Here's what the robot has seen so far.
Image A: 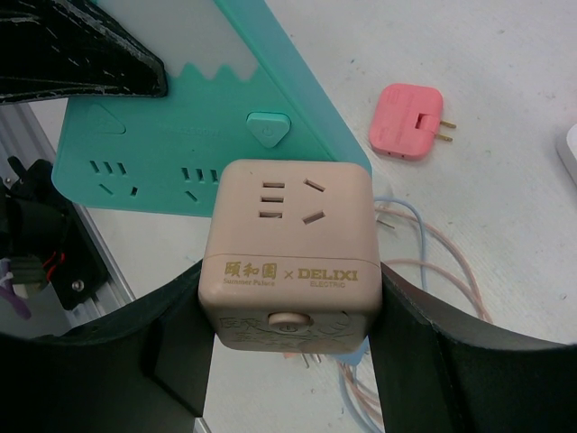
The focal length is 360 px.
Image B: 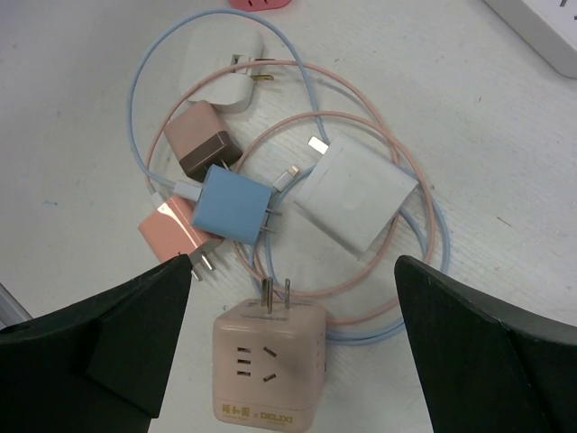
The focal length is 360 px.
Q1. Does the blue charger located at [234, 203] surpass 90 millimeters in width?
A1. no

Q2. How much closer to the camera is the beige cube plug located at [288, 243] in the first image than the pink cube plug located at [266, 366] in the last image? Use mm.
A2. 75 millimeters

